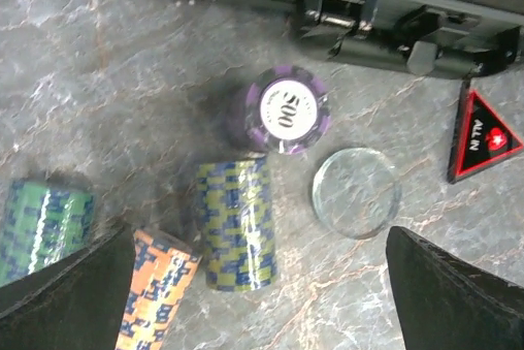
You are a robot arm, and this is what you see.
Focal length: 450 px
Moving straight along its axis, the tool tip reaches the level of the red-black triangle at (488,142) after thirteen centimetres.
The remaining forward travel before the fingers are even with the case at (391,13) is thirteen centimetres.
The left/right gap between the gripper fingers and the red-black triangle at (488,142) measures fifteen centimetres to the right.
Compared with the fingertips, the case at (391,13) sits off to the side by seven centimetres to the right.
